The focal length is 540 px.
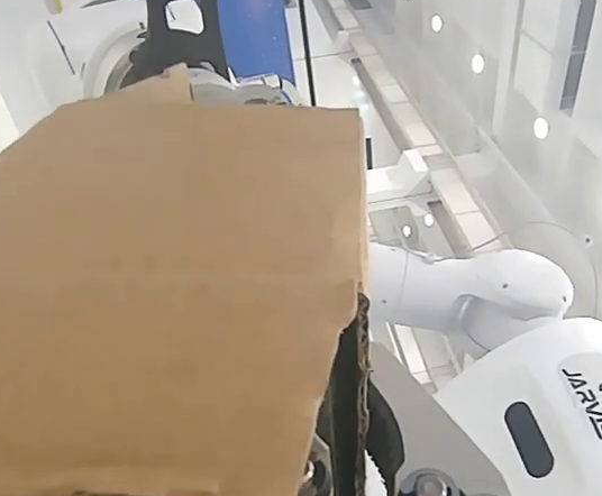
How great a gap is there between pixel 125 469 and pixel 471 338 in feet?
2.006

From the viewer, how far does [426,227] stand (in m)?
6.469

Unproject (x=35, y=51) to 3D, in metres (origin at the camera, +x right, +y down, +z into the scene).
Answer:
(-0.154, -0.113, 0.353)

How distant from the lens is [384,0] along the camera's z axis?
7895mm

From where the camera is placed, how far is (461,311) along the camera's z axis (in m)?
0.606

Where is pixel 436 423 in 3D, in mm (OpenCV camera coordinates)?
(26, 34, 100)

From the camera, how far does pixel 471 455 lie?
0.091m

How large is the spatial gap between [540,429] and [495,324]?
0.217 m

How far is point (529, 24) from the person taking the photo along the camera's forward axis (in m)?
5.875

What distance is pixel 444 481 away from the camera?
8.2 centimetres

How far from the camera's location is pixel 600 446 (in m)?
0.345

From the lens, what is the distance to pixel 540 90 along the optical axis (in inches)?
233.12

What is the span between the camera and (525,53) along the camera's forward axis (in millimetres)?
6019

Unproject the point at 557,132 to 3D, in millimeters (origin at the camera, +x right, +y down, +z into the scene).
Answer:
(2731, -1245, 5742)

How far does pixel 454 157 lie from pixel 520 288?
6.753 meters
